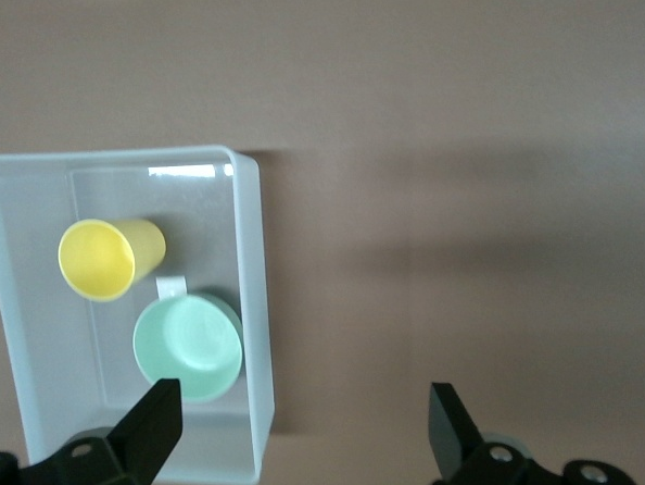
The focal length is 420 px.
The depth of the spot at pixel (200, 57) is 43.5 centimeters.
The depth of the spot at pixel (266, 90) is 43.2 centimeters.
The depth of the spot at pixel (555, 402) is 45.3 centimeters.
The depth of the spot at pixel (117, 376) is 51.8 centimeters.
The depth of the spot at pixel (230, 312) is 45.9 centimeters.
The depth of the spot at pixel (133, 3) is 43.4 centimeters.
